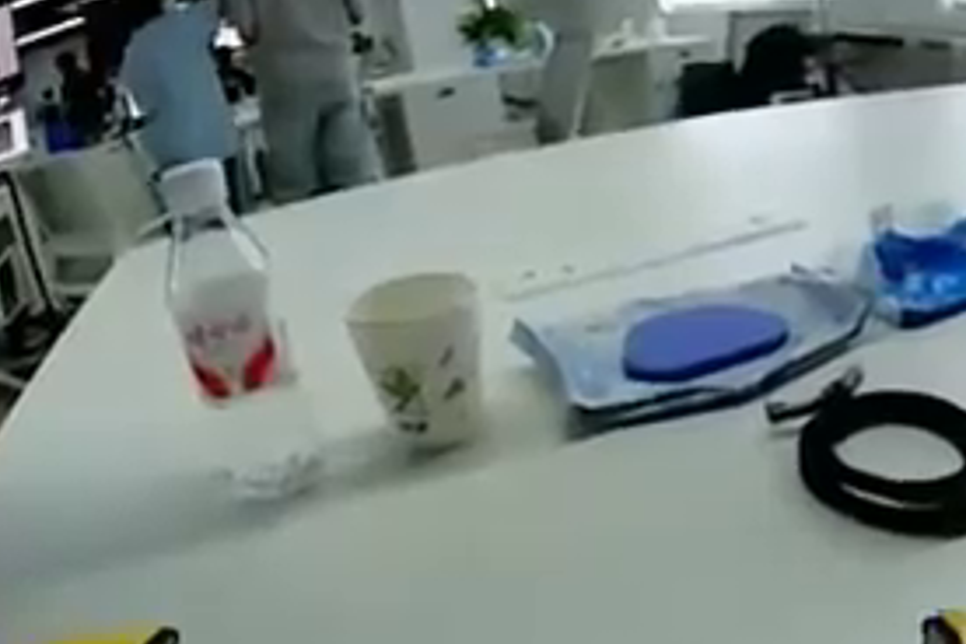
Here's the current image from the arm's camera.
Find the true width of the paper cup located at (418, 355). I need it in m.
I'd say 0.062 m.
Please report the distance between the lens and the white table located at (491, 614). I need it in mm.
The white table located at (491, 614) sits about 280 mm away.
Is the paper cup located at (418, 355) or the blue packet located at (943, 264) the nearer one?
Pretty sure it's the paper cup.
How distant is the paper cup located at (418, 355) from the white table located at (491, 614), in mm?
That's roughly 141 mm.
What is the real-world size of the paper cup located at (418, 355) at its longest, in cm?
Somewhere around 9.7 cm.
